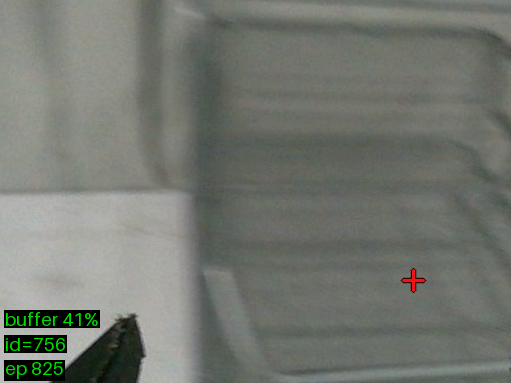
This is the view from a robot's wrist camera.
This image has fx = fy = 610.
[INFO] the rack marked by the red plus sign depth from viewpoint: 50.8cm.
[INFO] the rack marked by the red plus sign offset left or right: Right by 12.0cm.
